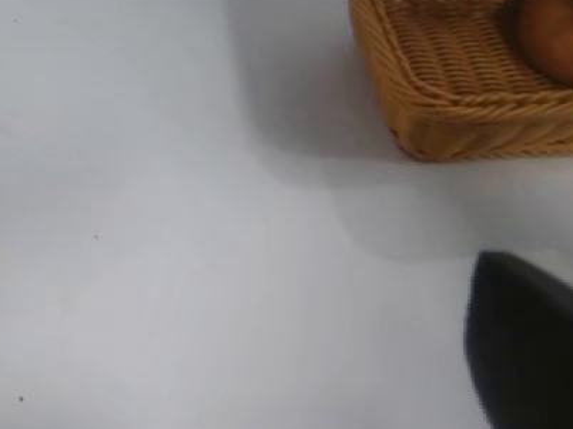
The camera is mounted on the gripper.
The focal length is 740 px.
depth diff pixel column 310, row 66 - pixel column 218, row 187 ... 3 inches
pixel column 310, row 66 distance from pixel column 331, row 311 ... 7 inches
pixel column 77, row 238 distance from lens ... 16 inches
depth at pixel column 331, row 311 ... 16 inches
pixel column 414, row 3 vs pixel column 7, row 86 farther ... pixel column 414, row 3
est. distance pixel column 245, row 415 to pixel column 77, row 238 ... 5 inches
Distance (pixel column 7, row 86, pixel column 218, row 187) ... 6 inches
